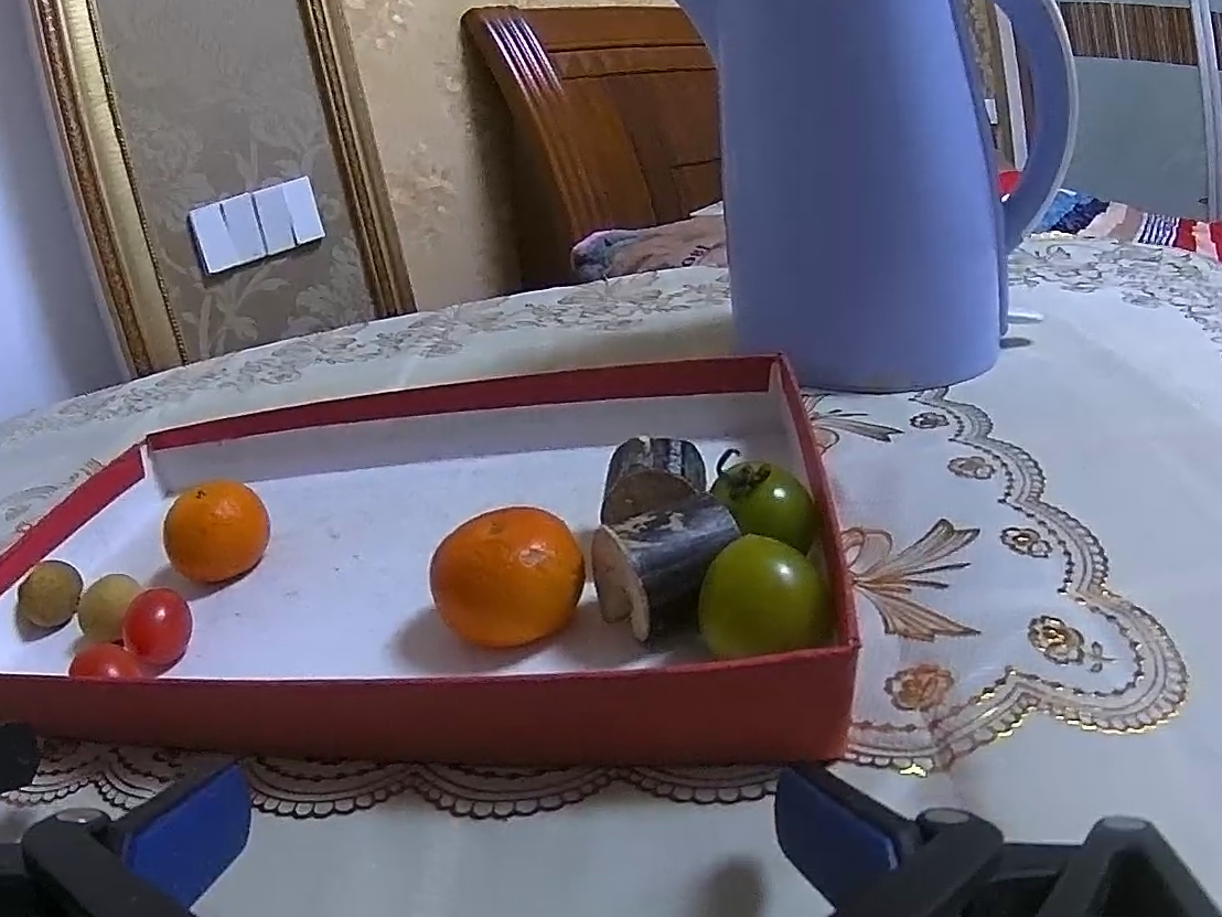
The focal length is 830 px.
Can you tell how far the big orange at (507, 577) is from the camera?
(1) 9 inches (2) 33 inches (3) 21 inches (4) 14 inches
1
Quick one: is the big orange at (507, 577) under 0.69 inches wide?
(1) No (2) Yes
1
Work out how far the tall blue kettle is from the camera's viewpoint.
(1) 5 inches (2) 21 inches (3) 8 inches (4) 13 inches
4
